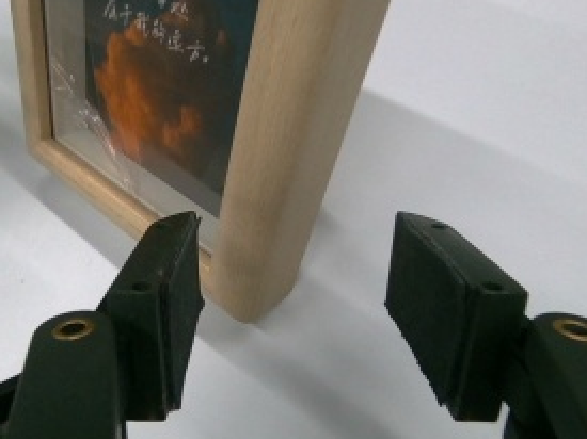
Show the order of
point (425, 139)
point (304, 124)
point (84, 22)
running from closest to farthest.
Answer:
point (304, 124) → point (84, 22) → point (425, 139)

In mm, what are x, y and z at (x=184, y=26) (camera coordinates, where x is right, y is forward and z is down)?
(-31, 132, -55)

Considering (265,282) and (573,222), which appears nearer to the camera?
(265,282)

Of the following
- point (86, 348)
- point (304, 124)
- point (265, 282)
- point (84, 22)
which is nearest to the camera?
point (86, 348)

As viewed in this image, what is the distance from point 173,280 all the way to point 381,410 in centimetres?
9.1

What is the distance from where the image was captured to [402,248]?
0.099m

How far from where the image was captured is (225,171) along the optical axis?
0.457 ft

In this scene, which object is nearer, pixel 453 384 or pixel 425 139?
pixel 453 384

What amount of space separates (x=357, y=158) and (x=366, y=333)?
0.073 meters

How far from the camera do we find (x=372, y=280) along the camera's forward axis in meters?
0.162

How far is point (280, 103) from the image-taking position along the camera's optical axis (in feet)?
0.335

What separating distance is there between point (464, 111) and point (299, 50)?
128 millimetres

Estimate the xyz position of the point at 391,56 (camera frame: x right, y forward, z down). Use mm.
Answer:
(45, 223, -76)

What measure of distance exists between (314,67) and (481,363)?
0.212 ft

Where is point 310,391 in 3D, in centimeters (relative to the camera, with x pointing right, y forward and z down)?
(0.5, 14.2, 5.3)

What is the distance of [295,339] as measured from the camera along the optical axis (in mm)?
151

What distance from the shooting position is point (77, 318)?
68 mm

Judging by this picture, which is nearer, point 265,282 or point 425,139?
point 265,282

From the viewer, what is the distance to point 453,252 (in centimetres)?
8.5

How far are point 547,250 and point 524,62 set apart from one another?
97 millimetres

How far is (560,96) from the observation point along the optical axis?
20.6 centimetres

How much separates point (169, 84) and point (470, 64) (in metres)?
0.143

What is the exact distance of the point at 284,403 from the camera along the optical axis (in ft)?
0.460
